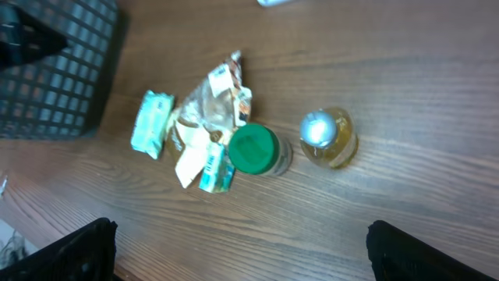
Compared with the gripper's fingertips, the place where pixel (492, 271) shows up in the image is lower.
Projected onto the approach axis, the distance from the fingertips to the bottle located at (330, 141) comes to 122 millimeters.
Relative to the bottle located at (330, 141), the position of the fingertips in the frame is lower.
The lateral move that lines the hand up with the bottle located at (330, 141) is 69 millimeters right.
